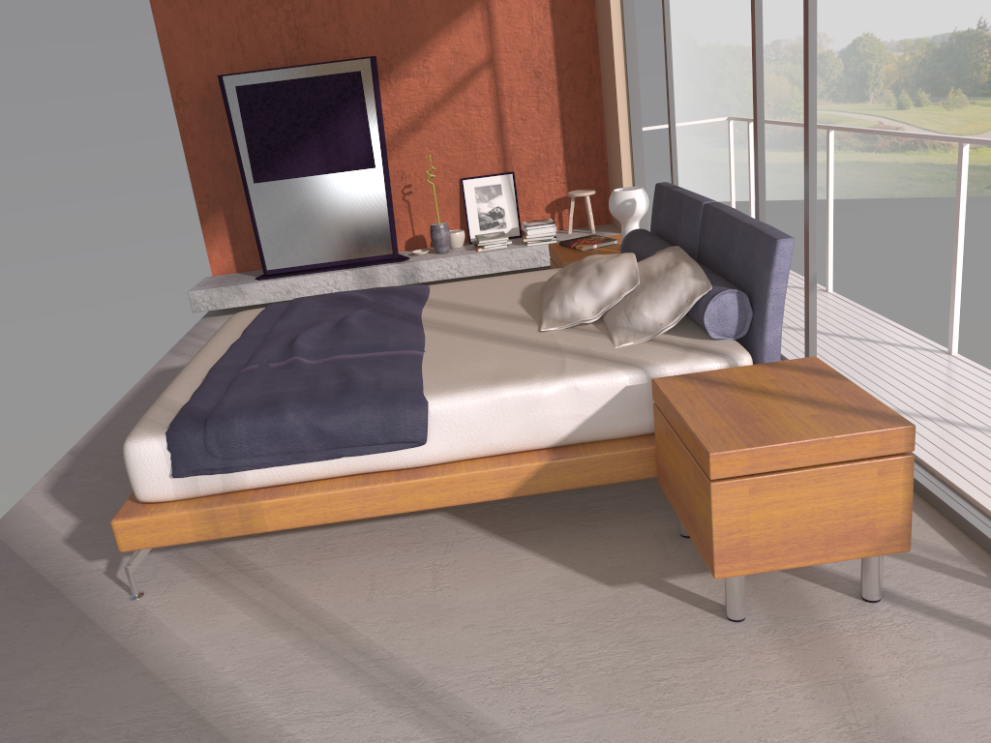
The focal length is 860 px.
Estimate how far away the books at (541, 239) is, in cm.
708.6
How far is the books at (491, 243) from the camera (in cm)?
710.8
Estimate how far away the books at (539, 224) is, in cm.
708.0
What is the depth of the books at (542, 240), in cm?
711.6
